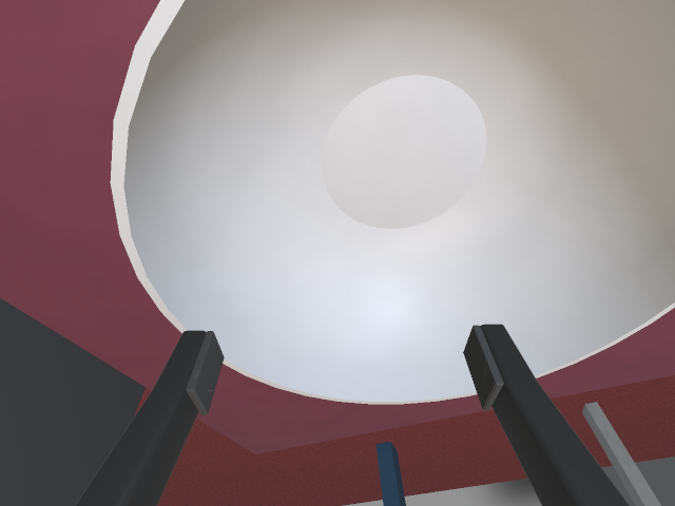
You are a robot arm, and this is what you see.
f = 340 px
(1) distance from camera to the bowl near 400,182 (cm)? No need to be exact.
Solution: 17 centimeters
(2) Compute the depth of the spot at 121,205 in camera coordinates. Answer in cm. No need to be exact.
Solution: 9 centimeters
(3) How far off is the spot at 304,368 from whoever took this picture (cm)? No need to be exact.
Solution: 17 centimeters
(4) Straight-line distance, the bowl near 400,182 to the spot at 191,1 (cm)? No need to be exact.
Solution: 12 centimeters
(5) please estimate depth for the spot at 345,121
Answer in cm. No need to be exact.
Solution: 15 centimeters
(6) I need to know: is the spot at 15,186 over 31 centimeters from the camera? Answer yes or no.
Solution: no
